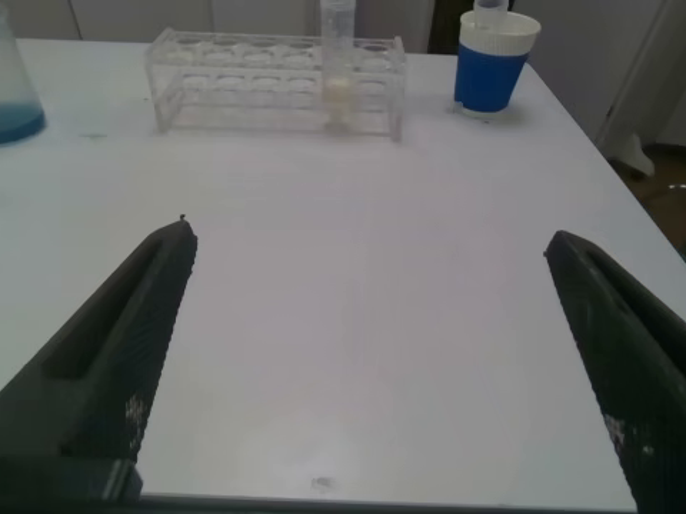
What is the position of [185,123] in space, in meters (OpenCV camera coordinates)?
(-0.160, -0.135, 0.466)

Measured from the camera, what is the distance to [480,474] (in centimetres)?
22.1

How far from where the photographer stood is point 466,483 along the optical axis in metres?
0.217

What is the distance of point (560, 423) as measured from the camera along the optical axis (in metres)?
0.243

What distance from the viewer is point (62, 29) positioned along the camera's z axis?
1.284 m

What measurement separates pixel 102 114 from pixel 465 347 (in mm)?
430

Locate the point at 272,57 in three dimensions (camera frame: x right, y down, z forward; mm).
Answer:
(-69, -195, 453)

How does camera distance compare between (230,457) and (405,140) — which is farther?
(405,140)

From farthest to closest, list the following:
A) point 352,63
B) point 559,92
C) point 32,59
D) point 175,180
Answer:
point 559,92 > point 32,59 > point 352,63 > point 175,180

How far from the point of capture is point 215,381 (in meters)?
0.251

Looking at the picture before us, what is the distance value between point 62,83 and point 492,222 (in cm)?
50.0

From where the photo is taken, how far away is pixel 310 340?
0.901 ft

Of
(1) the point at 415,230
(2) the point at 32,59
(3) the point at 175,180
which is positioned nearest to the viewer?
(1) the point at 415,230

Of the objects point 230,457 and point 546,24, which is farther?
point 546,24

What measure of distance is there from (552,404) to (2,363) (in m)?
0.306

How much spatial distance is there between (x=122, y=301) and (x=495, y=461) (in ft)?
0.660

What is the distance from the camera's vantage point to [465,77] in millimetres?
483

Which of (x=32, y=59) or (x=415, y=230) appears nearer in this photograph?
(x=415, y=230)

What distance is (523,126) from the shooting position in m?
0.493

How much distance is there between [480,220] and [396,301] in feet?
0.382

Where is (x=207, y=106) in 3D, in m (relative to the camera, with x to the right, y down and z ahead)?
(-0.140, -0.156, 0.479)

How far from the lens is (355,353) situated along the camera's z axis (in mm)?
270

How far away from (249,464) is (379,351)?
0.310 feet
